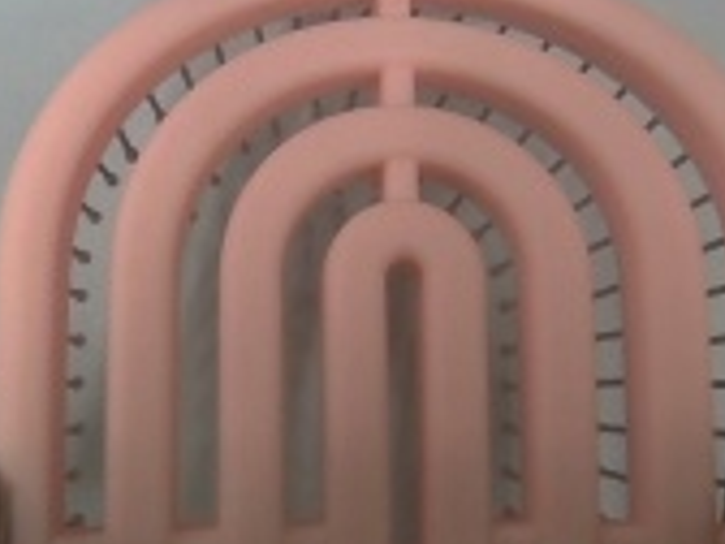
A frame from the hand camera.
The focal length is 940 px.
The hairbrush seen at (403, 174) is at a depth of 82 mm.
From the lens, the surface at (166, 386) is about 76 mm away.
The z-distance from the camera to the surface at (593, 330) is 80 mm.
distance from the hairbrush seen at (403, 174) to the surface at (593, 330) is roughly 21 mm
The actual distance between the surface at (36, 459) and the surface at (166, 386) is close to 12 mm.
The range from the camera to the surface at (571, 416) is 77 mm.
